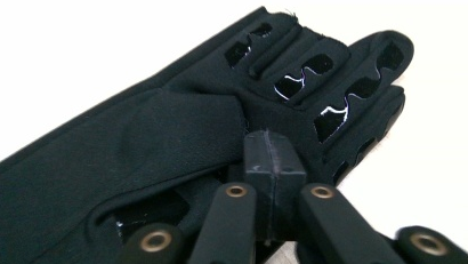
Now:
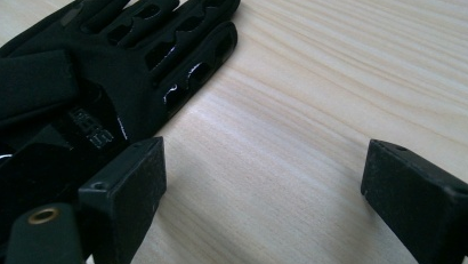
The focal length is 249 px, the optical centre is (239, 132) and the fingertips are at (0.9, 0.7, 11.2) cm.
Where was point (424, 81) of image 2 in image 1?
out of view
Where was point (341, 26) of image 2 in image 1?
out of view
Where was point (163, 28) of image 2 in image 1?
[330, 84]
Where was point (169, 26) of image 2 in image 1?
[336, 84]
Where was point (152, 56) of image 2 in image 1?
[322, 123]
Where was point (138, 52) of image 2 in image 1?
[305, 113]
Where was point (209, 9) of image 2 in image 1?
[384, 71]
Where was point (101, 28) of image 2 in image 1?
[262, 70]
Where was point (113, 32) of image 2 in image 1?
[281, 83]
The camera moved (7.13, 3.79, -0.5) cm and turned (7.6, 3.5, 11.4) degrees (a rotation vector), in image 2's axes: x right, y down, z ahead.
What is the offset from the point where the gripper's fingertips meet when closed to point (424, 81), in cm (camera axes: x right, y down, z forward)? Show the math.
Same point in image 1: out of view, so can't triangulate
Depth ≈ 13.1 cm
Right of the camera = (x − centre x) × depth / focal length = (424 − 239) × 13.1 / 249 = 9.7 cm
Down from the camera = (y − centre y) × depth / focal length = (81 − 132) × 13.1 / 249 = -2.7 cm
From the fingertips = (right, down, depth) − fingertips = (9.7, -2.7, 13.1) − (0.9, 0.7, 11.2) = (8.8, -3.4, 1.9) cm
If I closed now, would that point be between the fingertips? no
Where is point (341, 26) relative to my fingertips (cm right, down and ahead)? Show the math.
Same point in image 1: out of view, so can't triangulate
Depth ≈ 15.1 cm
Right of the camera = (x − centre x) × depth / focal length = (341 − 239) × 15.1 / 249 = 6.2 cm
Down from the camera = (y − centre y) × depth / focal length = (26 − 132) × 15.1 / 249 = -6.4 cm
From the fingertips = (right, down, depth) − fingertips = (6.2, -6.4, 15.1) − (0.9, 0.7, 11.2) = (5.3, -7.1, 3.9) cm
If I closed now, would that point be between the fingertips? no
